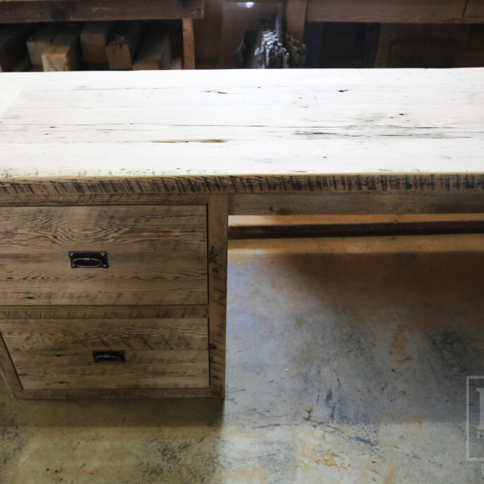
Which has the larger distance to the camera, the lower drawer at (x=109, y=353) or the upper drawer at (x=115, y=232)? Answer in JSON.
Answer:
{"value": "lower drawer"}
Measure the lower drawer at (x=109, y=353) for me, longest side. (Unit: feet) Answer in JSON.
Answer:
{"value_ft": 1.4}
